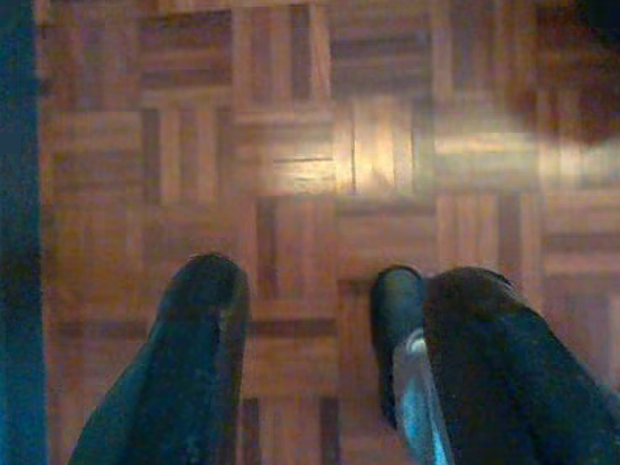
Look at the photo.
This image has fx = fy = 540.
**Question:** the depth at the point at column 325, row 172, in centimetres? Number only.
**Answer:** 66.6

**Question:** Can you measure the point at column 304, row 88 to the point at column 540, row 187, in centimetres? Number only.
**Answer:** 31.3

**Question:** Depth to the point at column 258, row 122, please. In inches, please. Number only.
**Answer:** 26.5

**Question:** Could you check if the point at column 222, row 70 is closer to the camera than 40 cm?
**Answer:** no

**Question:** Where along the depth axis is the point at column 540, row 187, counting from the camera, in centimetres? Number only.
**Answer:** 65.1

